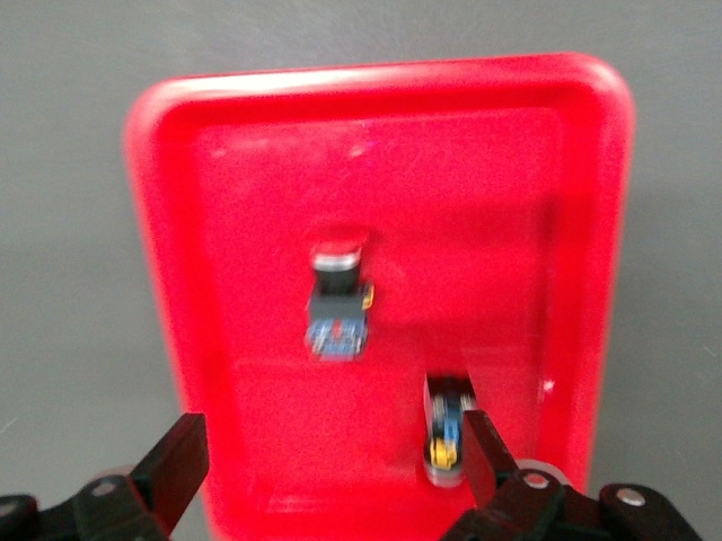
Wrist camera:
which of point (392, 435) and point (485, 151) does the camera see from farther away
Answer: point (392, 435)
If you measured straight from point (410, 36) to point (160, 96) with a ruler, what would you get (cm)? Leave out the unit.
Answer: 13.9
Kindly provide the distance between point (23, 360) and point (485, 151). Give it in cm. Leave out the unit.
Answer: 34.8
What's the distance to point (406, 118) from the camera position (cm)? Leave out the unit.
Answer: 25.2
